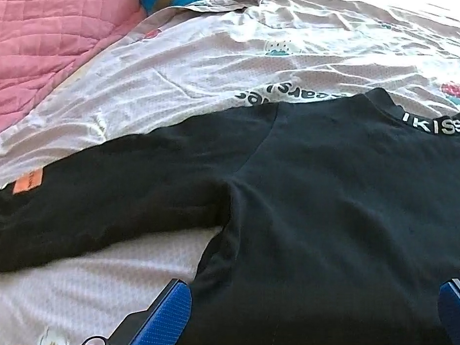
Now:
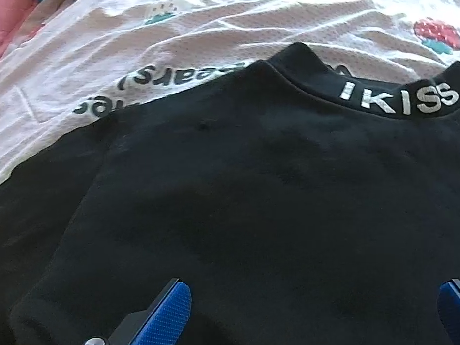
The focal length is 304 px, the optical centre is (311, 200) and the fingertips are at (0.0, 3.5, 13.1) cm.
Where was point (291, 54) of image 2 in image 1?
[377, 93]
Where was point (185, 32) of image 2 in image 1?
[303, 67]
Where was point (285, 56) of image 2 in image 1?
[374, 94]
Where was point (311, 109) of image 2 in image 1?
[387, 123]
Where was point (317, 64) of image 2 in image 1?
[390, 100]
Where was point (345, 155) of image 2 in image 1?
[405, 145]
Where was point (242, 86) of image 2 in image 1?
[352, 105]
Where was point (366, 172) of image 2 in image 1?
[416, 154]
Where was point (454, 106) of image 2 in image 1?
out of view
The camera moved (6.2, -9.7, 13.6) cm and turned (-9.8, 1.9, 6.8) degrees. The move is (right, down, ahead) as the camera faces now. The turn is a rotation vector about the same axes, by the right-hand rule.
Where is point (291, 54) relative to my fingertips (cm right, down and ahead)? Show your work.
In image 1: (377, 93)
Lens distortion: too large to triangulate
Depth by eye: about 18.7 cm
Right of the camera: about -1.3 cm
Down from the camera: about -9.8 cm
From the fingertips = (right, down, depth) - fingertips = (-1.3, -9.8, 18.7) - (0.0, 3.5, 13.1) = (-1.3, -13.3, 5.6) cm
Between the fingers? no
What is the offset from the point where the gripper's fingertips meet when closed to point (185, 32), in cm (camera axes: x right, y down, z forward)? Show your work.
In image 1: (303, 67)
Lens distortion: too large to triangulate
Depth by eye: about 22.9 cm
Right of the camera: about -11.5 cm
Down from the camera: about -15.4 cm
From the fingertips = (right, down, depth) - fingertips = (-11.5, -15.4, 22.9) - (0.0, 3.5, 13.1) = (-11.5, -18.9, 9.8) cm
Between the fingers? no
